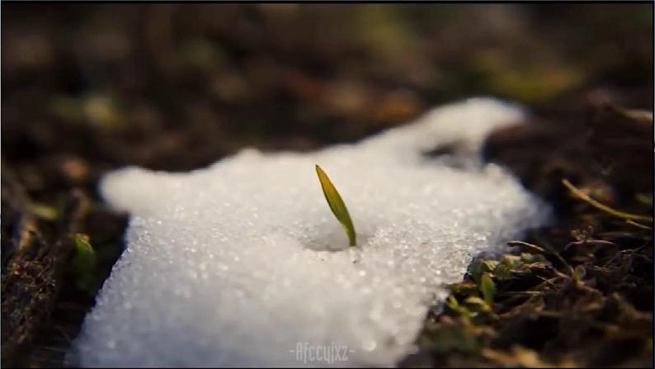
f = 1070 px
what is distance of the dry grass blade near x=604, y=206 to the camera
Roughly 28.3cm from the viewpoint.

Which is at a greater distance from the camera, the spot at x=570, y=197 or the spot at x=304, y=313?
I think the spot at x=570, y=197.

Which of the spot at x=581, y=278 and the spot at x=544, y=206 is the camera farther from?
I'd go with the spot at x=544, y=206.

What is the depth value of the green sprout near x=336, y=205?
26.2cm from the camera.

